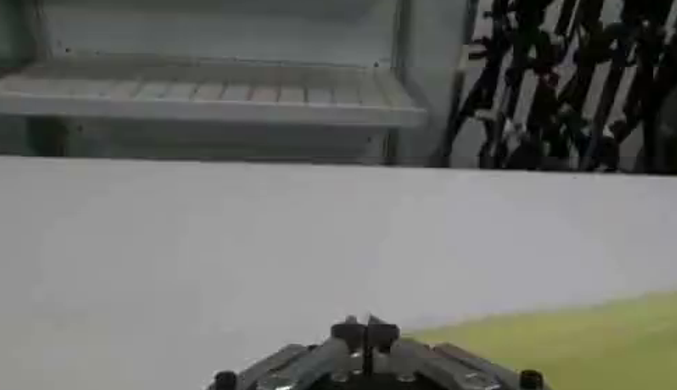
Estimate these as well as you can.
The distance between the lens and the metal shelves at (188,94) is 946 mm.
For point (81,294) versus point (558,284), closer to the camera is point (81,294).
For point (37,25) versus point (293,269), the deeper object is point (37,25).
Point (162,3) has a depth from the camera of 1167 mm.
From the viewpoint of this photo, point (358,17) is 1226 mm away.
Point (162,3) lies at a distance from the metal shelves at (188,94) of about 375 mm.
